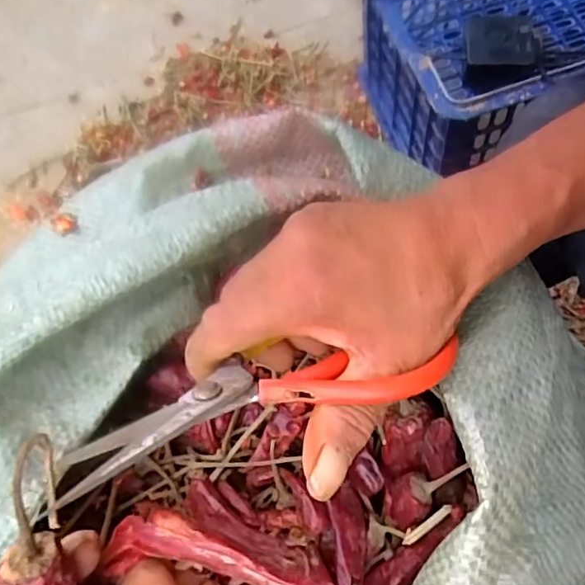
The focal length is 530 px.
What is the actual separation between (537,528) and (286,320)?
17.1 centimetres

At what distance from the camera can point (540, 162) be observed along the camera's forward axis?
10.15 inches

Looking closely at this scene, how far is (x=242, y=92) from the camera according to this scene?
916mm

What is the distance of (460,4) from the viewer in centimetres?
65.5

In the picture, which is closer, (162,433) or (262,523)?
(162,433)

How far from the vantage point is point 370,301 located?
226 mm

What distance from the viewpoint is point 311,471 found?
0.217 m

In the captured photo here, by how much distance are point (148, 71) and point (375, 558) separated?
89.2 centimetres

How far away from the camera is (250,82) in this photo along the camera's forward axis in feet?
2.976

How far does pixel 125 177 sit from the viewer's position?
32.8cm

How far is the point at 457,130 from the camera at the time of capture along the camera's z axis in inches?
25.16

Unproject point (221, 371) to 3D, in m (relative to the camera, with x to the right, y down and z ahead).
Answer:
(-0.029, 0.033, 0.243)

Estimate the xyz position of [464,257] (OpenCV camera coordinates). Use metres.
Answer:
(0.081, -0.017, 0.238)

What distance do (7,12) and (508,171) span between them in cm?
106.5

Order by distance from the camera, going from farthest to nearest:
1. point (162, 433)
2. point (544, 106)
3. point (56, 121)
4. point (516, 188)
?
point (56, 121)
point (544, 106)
point (516, 188)
point (162, 433)

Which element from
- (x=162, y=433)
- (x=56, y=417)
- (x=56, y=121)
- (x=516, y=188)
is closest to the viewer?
(x=162, y=433)

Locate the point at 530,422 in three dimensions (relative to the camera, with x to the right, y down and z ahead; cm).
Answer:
(11.0, 5.9, 23.8)

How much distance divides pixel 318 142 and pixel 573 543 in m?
0.265

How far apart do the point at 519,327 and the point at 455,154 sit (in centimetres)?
49.4

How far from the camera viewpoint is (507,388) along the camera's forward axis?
241mm

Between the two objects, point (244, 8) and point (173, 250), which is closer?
point (173, 250)

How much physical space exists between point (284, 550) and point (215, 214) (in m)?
0.179
